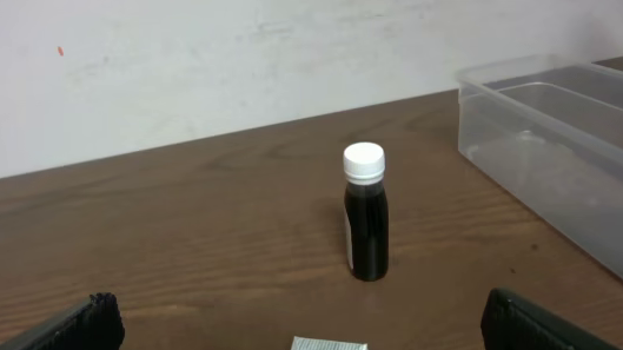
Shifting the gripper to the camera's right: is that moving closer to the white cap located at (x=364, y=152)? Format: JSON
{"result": "yes"}
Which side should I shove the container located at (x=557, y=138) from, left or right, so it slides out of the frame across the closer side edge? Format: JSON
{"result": "left"}
